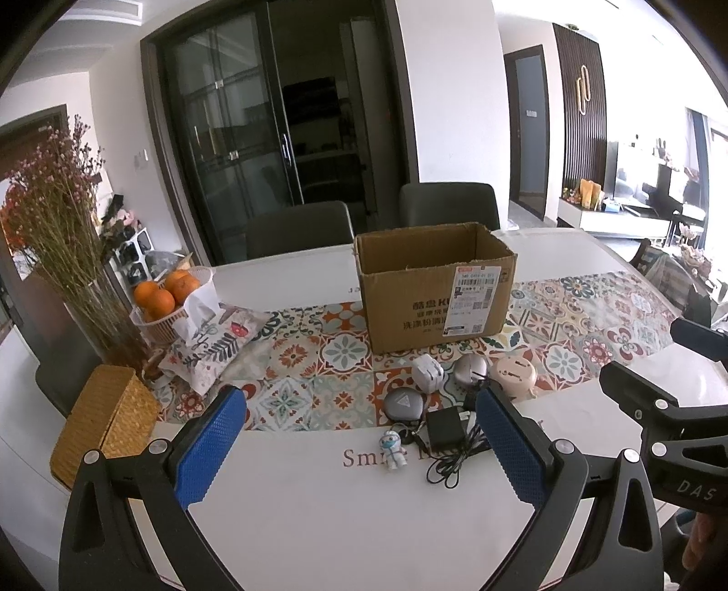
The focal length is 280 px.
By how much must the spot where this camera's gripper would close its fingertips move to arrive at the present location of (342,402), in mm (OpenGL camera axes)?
(-27, -104, -269)

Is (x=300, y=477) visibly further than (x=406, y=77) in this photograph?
No

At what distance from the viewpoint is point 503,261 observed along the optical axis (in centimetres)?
36.9

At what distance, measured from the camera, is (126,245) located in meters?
1.396

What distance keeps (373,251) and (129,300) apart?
213.3cm

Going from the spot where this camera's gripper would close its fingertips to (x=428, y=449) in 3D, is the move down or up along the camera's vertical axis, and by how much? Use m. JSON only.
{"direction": "down", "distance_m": 0.145}

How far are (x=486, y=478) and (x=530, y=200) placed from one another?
13.406 feet

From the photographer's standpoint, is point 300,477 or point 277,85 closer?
point 300,477

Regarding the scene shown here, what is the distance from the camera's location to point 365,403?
1.293 feet

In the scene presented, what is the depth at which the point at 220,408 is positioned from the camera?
0.090m

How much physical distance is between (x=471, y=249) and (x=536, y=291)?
196 millimetres

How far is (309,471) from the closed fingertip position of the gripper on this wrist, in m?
0.264

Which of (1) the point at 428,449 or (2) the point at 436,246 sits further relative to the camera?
(2) the point at 436,246

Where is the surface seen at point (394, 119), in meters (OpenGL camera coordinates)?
(0.205, 1.157, -1.413)

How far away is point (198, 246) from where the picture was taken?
1.720 metres

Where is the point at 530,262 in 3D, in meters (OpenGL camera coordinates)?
(0.451, 0.125, -0.639)

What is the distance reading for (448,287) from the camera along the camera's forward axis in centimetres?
38.9

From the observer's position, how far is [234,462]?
12.93 inches

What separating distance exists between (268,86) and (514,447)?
1.842 m

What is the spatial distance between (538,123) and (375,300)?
4266 millimetres

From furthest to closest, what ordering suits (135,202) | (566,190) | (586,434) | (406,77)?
(566,190), (135,202), (406,77), (586,434)

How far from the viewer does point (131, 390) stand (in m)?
0.341

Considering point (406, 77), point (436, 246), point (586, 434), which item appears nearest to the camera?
point (586, 434)

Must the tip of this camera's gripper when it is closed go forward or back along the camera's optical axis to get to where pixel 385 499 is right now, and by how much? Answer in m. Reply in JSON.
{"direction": "forward", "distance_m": 0.145}

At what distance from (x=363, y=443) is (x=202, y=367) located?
299mm

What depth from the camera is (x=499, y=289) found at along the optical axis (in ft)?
1.309

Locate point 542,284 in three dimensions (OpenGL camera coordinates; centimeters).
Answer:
(42.5, 5.8, -55.5)
